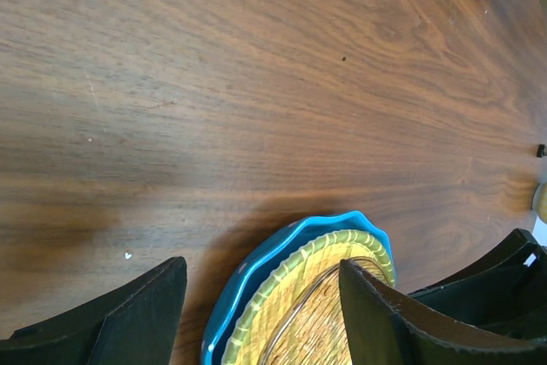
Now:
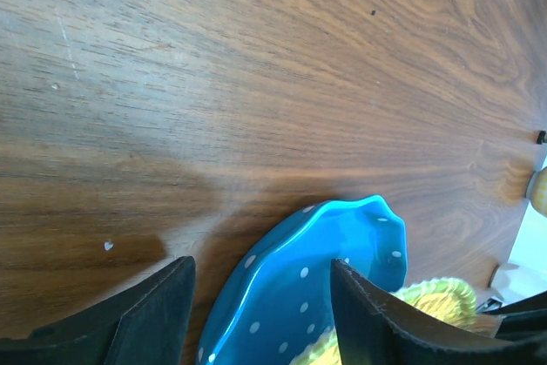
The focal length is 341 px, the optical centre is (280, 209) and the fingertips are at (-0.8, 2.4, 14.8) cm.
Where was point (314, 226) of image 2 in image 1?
[297, 237]
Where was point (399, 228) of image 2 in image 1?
[383, 241]
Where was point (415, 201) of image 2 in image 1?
[405, 216]
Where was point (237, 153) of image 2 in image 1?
[229, 180]
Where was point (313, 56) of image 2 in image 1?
[291, 98]
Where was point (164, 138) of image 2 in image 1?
[169, 171]
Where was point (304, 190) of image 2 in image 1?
[291, 208]
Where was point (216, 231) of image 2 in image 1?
[214, 244]
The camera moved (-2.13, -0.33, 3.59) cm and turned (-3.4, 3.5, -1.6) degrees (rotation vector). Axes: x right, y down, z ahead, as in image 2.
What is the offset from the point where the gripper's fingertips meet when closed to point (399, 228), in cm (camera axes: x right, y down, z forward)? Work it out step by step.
In image 1: (383, 241)
Lens distortion: small
Without the rotation = (383, 241) rotated by (3.4, -3.5, 1.6) degrees = (360, 223)
Disparity in x = 360 - 399 = -39 px
Pixels from centre = 360 - 280 = 80 px
Depth = (focal length * move right - pixels from centre * move ahead) / disparity = (341 * (-2.13) - 80 * 3.59) / (-39) = (-726.33 - 287.2) / (-39) = -1013.53 / (-39) = 26.0 cm
Right of the camera = (x - centre x) * depth / focal length = (399 - 280) * 26.0 / 341 = 9.1 cm
Down from the camera = (y - centre y) * depth / focal length = (228 - 209) * 26.0 / 341 = 1.4 cm
Offset = (right, down, depth) - fingertips = (9.1, 1.4, 26.0) - (-0.8, 2.4, 14.8) = (9.9, -1.0, 11.2) cm
Would the fingertips close on that exact spot? no
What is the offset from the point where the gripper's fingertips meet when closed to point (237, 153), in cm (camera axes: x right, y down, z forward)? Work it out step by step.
In image 1: (229, 180)
Lens distortion: small
Without the rotation = (229, 180) rotated by (3.4, -3.5, 1.6) degrees = (208, 157)
Disparity in x = 208 - 237 = -29 px
Pixels from centre = 208 - 280 = -72 px
Depth = (focal length * move right - pixels from centre * move ahead) / disparity = (341 * (-2.13) - (-72) * 3.59) / (-29) = (-726.33 - (-258.48)) / (-29) = -467.85 / (-29) = 16.1 cm
Right of the camera = (x - centre x) * depth / focal length = (237 - 280) * 16.1 / 341 = -2.0 cm
Down from the camera = (y - centre y) * depth / focal length = (153 - 209) * 16.1 / 341 = -2.6 cm
Offset = (right, down, depth) - fingertips = (-2.0, -2.6, 16.1) - (-0.8, 2.4, 14.8) = (-1.2, -5.0, 1.3) cm
Would the fingertips close on that exact spot? no
